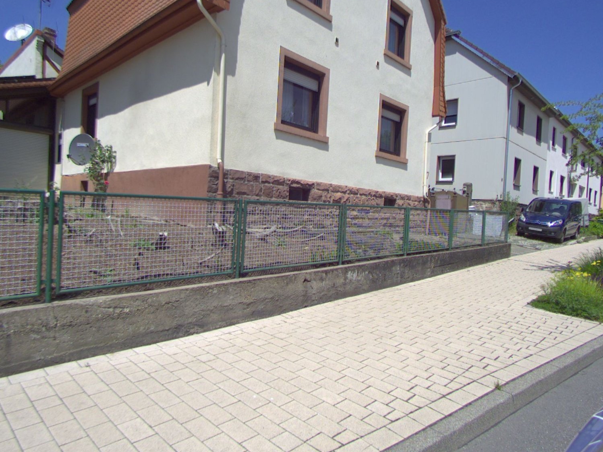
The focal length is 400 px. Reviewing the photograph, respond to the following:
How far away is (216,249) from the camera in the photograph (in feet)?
16.3

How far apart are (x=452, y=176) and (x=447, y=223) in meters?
13.3

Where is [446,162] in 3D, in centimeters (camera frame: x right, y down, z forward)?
(761, -323, 2126)

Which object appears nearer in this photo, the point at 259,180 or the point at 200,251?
the point at 200,251

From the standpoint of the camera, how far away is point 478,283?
7674mm

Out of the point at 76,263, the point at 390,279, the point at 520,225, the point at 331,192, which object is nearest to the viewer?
the point at 76,263

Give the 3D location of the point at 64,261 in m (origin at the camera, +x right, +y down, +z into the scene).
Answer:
(-2.06, 0.29, 3.40)

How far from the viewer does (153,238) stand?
493 cm

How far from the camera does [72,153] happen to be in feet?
33.9

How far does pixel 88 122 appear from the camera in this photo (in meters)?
12.2

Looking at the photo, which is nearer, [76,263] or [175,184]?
[76,263]

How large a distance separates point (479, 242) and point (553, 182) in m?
20.9

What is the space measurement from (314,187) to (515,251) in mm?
7582

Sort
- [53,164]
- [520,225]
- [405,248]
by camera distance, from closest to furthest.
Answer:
1. [405,248]
2. [53,164]
3. [520,225]

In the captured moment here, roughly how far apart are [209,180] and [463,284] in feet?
16.4

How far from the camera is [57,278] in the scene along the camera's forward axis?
330cm

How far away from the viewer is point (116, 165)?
10.2 m

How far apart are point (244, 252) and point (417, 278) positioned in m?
3.77

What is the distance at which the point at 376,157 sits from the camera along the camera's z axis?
11362 millimetres

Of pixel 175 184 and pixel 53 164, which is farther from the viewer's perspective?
pixel 53 164

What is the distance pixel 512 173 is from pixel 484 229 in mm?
9243

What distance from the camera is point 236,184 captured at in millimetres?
7746

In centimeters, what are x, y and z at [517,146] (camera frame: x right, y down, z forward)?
(1082, -386, 2049)
